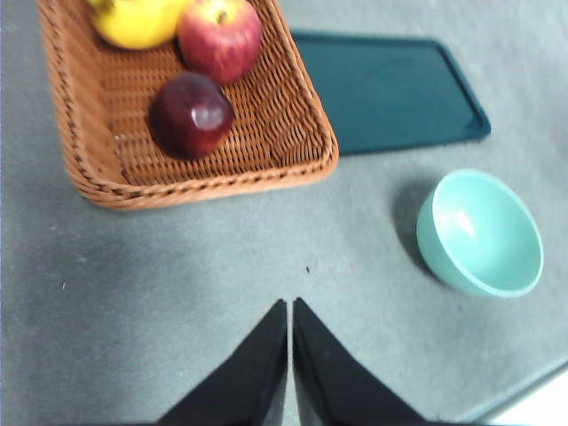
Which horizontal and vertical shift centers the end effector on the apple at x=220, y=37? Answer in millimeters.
left 57, up 89
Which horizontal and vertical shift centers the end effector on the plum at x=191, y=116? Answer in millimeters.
left 72, up 35
